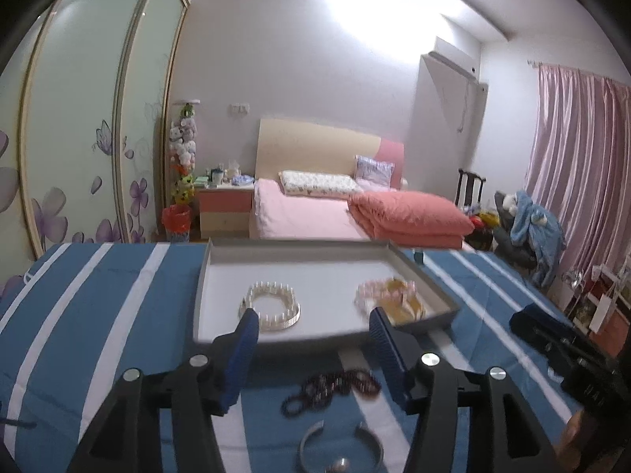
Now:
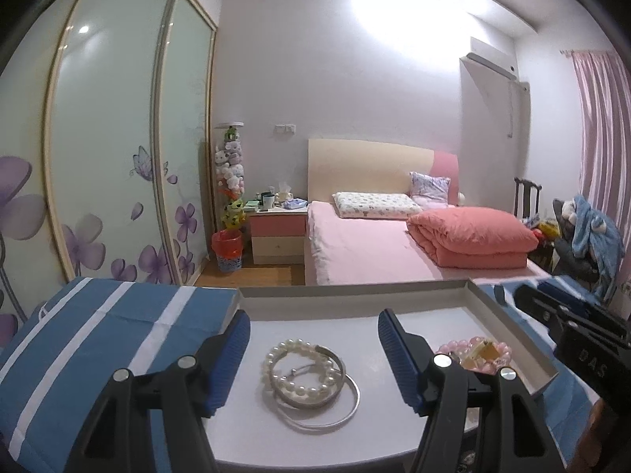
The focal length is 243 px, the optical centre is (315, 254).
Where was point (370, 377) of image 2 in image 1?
[309, 300]
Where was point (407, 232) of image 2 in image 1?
[347, 211]
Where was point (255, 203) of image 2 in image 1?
[205, 179]
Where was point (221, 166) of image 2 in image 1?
[175, 142]
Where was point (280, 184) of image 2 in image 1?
[230, 162]
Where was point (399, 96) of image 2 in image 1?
[353, 84]
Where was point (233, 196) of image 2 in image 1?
[184, 171]
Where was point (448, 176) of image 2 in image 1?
[392, 162]
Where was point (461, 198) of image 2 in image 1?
[403, 183]
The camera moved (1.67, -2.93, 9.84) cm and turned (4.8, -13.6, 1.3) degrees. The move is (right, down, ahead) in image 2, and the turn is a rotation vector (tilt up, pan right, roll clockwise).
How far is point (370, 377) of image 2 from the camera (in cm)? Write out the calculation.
In image 1: (309, 300)
Lens distortion: too large to triangulate
Depth by eye ≈ 20.1 cm
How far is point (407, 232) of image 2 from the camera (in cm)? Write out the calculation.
In image 1: (347, 211)
Lens distortion: small
Without the rotation = (347, 211) rotated by (-4.8, 13.6, -1.3) degrees = (407, 228)
Parallax in y = 228 - 232 = -4 px, too small to triangulate
Depth by eye ≈ 148.7 cm
